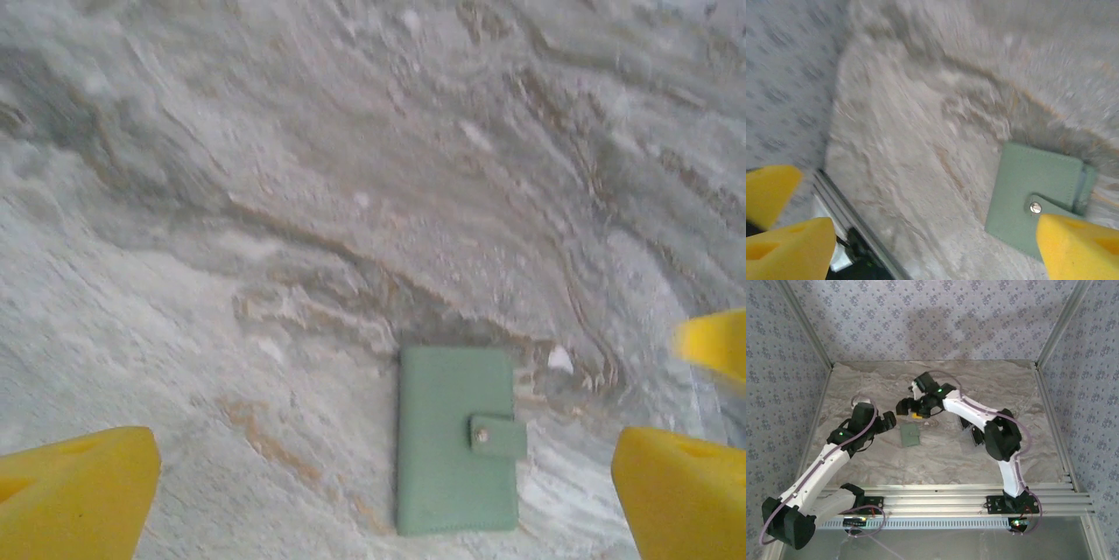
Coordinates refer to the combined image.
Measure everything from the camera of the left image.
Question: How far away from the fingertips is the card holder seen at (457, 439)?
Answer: approximately 191 millimetres

